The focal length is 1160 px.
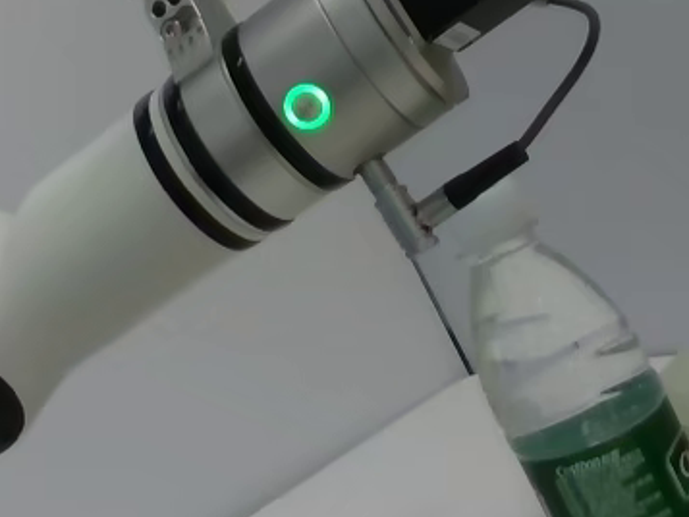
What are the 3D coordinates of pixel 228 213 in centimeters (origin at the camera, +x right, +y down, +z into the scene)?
(-3.7, -1.5, 37.2)

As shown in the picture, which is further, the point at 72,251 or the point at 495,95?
the point at 495,95

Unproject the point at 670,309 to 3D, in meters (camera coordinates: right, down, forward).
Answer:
(0.205, 0.032, 0.756)

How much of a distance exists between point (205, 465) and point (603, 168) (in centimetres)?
36.5

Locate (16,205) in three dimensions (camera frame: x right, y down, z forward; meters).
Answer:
(-0.239, -0.039, 0.840)

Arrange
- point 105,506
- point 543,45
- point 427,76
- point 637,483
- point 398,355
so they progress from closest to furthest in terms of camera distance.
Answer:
point 427,76, point 637,483, point 543,45, point 105,506, point 398,355

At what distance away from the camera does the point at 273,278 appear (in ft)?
3.018

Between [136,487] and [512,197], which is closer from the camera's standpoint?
[512,197]

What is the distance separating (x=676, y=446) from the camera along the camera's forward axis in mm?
425

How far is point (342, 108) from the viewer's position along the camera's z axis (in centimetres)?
35.5

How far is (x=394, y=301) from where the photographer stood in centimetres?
96.3

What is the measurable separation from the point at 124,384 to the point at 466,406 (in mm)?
256

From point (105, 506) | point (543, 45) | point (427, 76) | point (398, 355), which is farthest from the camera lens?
point (398, 355)

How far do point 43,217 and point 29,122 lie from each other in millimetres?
495

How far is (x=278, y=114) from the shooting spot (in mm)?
356

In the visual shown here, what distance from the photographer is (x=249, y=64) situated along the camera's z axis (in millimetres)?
358

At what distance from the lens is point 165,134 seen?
1.205 feet

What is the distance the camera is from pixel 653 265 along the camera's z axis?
2.465 feet

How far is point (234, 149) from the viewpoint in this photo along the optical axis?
36.1cm

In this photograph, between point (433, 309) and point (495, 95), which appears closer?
point (495, 95)

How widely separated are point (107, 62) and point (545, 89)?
338 mm

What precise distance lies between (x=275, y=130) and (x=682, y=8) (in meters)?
0.360

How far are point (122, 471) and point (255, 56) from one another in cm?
55.6
